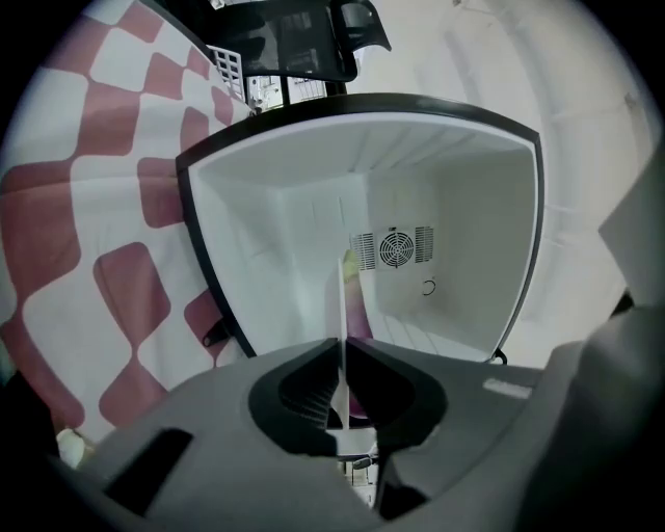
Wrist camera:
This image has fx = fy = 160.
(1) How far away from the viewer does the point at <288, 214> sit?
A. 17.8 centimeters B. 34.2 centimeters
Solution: B
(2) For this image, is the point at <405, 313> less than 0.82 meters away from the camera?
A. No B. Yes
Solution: B
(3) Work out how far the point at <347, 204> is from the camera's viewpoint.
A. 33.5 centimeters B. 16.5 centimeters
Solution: A
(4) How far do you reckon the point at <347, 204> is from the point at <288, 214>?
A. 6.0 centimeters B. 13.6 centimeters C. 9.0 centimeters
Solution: B
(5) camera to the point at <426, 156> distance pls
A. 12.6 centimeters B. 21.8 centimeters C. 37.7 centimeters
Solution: B
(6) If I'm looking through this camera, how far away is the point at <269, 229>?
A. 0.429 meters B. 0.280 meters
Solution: B
